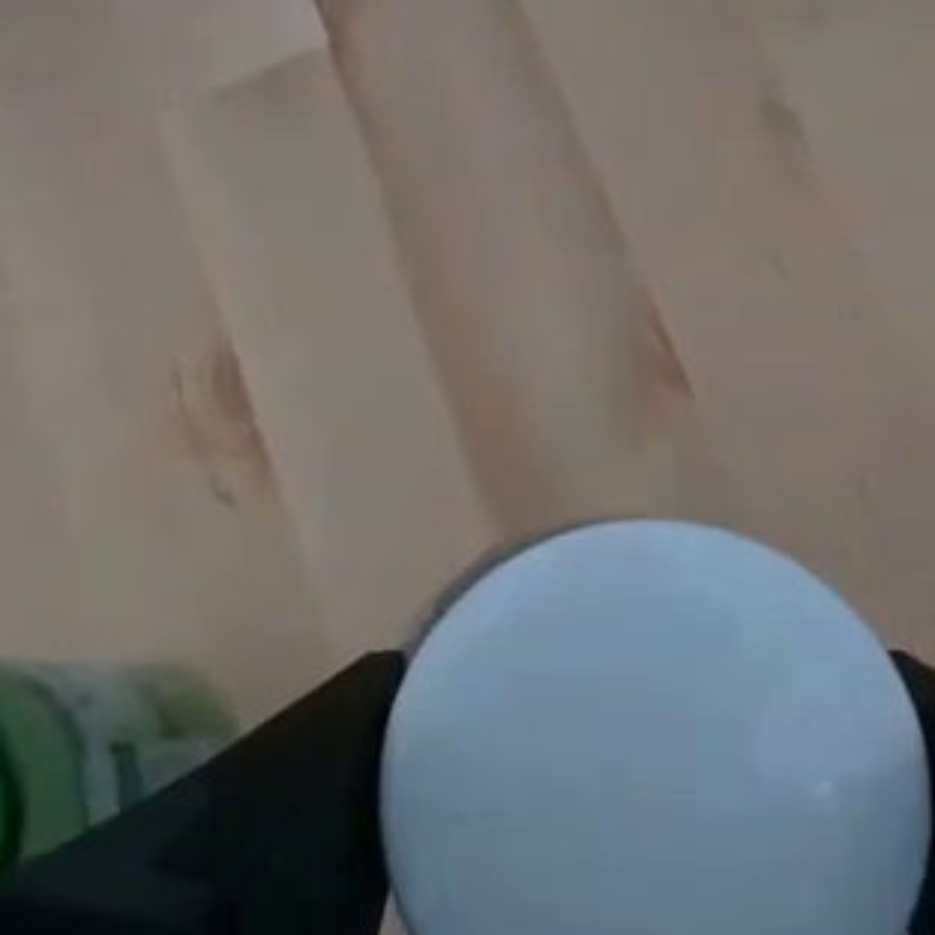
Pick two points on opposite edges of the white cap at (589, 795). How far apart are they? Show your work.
Physical size ~ 4.2 cm
Edges: (382, 795), (927, 795)
Apparent size = 927 - 382 = 545 px
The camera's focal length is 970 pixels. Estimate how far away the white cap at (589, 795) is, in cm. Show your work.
Depth = focal length * physical size / apparent size = 970 * 4.2 / 545 = 7.5 cm
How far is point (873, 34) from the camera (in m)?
0.227
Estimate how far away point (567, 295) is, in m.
0.225
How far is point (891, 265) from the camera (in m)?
0.218
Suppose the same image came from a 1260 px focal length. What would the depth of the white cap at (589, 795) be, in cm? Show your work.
Depth = focal length * physical size / apparent size = 1260 * 4.2 / 545 = 9.7 cm
